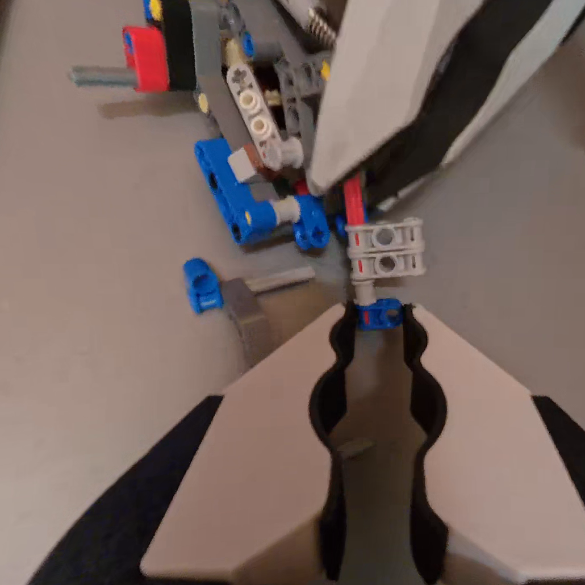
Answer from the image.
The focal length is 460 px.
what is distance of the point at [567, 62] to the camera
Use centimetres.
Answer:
~22.7 centimetres
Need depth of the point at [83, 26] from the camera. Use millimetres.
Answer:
~164 millimetres
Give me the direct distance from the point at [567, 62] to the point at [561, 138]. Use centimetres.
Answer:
~4.5 centimetres
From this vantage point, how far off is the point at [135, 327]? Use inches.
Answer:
~5.6 inches
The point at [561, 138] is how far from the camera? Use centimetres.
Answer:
~21.3 centimetres
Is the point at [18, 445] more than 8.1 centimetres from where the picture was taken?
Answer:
yes
